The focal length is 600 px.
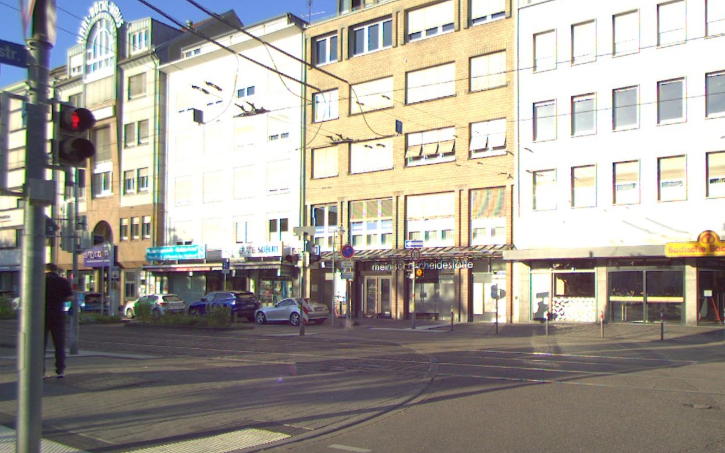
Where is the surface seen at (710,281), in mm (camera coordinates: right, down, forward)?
(16444, 2464, 26717)

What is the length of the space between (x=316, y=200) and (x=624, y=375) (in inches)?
1115

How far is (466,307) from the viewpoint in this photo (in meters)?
28.6

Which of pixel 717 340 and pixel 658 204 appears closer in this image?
pixel 717 340

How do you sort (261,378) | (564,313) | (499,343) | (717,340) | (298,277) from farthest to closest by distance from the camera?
(298,277) > (564,313) > (717,340) > (499,343) > (261,378)

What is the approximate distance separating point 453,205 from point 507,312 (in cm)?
575

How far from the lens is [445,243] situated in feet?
95.0

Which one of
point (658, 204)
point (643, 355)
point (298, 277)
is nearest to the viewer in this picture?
point (643, 355)

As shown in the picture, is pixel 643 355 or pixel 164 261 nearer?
pixel 643 355

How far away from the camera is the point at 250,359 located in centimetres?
1138

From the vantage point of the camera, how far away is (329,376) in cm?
910

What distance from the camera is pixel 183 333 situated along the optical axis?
17.6 m

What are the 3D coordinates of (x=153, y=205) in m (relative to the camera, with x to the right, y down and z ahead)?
(-14.37, -1.31, 43.33)

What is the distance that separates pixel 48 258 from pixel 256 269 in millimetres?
22789

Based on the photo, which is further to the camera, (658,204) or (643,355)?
(658,204)

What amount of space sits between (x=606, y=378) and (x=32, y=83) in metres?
7.95

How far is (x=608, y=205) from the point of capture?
2461 centimetres

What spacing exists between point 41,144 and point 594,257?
907 inches

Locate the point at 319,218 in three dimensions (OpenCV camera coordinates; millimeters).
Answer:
(-2406, -413, 34845)

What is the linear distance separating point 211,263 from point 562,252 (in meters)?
24.4

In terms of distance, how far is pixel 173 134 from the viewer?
43374 mm

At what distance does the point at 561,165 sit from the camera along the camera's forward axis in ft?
85.5

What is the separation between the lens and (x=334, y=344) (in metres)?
14.1
